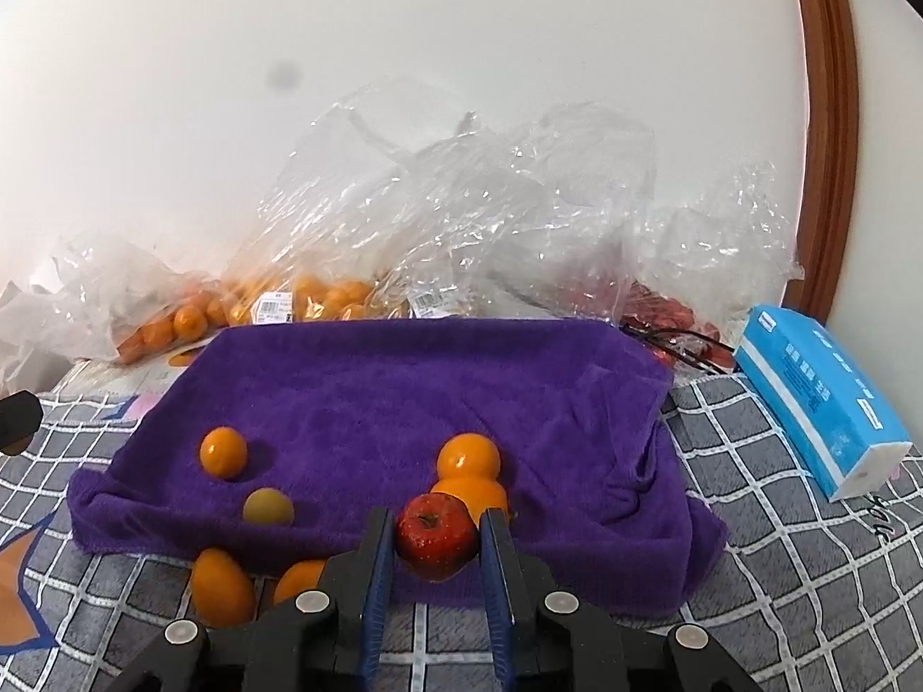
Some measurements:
### If you listed the objects in the order a Hebrew reader scans a line, which comes last, the yellow-green fruit @ (267, 507) or the blue tissue pack?
A. the yellow-green fruit
B. the blue tissue pack
A. the yellow-green fruit

### Looking at a see-through print of this image from the printed side, is the orange @ (469, 453) to the left or right of the blue tissue pack?
A. right
B. left
B. left

### Using top-left origin pixel coordinates, which of the yellow-green fruit @ (267, 507) or the blue tissue pack has the minimum vertical coordinate?
A. the blue tissue pack
B. the yellow-green fruit
A. the blue tissue pack

### If a bug swapped left and right in a detector, which object would it wrongly call the left one, the orange @ (469, 453) or the yellow-green fruit @ (267, 507)?
A. the yellow-green fruit
B. the orange
B. the orange

